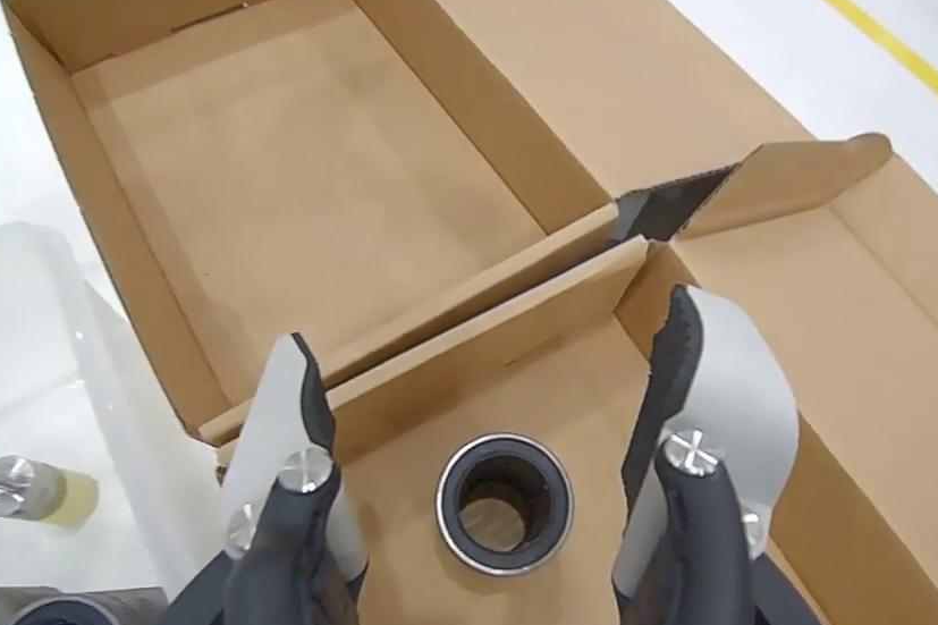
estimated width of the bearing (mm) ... 50
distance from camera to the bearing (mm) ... 229
